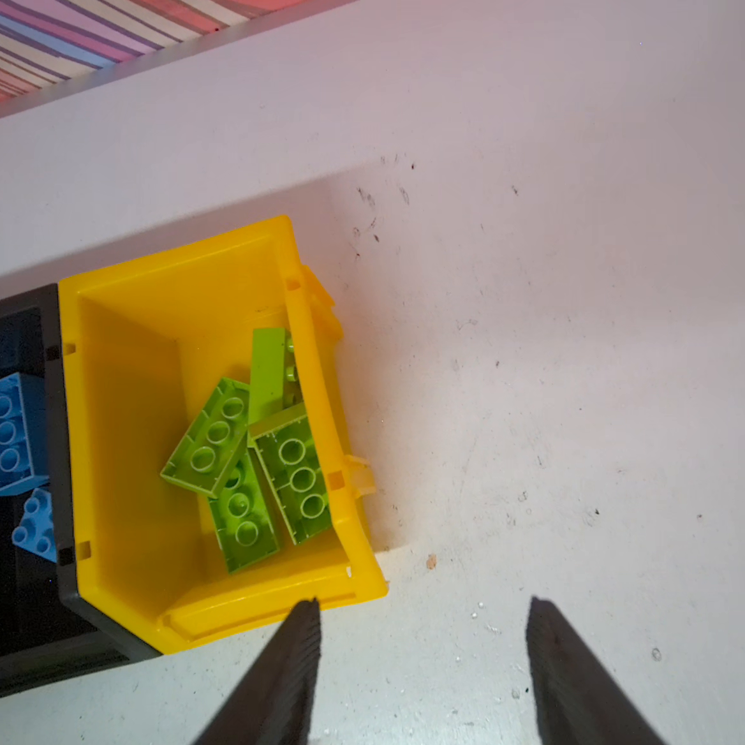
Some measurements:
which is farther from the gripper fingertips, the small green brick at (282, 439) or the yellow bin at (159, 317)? The yellow bin.
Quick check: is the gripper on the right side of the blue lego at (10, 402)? Yes.
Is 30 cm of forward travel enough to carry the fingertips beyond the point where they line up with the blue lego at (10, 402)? Yes.
